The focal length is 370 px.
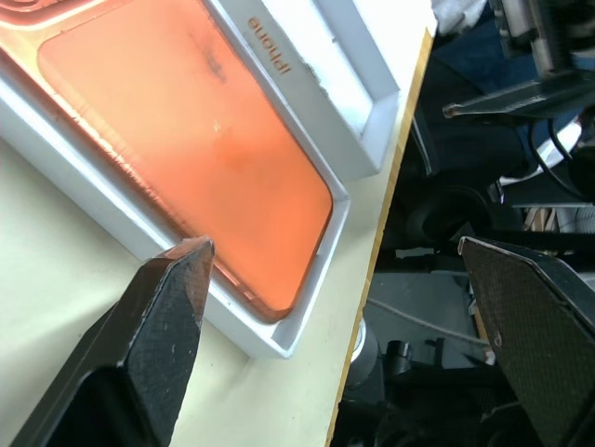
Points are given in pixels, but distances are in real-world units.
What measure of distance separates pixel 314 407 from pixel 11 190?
13.8cm

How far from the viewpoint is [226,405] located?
0.12m

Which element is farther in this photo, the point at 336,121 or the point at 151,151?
the point at 336,121

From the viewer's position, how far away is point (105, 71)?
10.0 centimetres

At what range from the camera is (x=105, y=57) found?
0.10 metres

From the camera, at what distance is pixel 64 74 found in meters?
0.09

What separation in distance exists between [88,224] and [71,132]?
25 millimetres

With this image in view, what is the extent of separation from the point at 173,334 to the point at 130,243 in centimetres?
4.6

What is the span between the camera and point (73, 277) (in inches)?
3.76

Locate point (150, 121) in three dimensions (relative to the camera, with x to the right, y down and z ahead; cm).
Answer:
(-4.4, -3.1, 10.9)

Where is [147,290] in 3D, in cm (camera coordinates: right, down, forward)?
(-2.7, 1.2, 6.5)

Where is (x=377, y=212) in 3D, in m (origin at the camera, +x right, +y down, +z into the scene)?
(0.052, -0.008, 0.239)

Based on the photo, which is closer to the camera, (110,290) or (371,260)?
(110,290)

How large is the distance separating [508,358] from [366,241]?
0.479 feet

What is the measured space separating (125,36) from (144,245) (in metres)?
0.06

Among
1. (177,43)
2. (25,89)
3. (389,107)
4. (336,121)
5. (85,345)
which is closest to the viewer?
(85,345)

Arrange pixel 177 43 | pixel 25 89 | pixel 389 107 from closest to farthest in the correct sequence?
pixel 25 89 < pixel 177 43 < pixel 389 107

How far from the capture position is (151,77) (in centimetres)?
11.3

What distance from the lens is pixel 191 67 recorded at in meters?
0.13

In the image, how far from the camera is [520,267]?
0.07m

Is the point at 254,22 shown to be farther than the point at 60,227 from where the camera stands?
Yes

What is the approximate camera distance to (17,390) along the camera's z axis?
83mm

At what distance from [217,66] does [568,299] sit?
13.0 cm
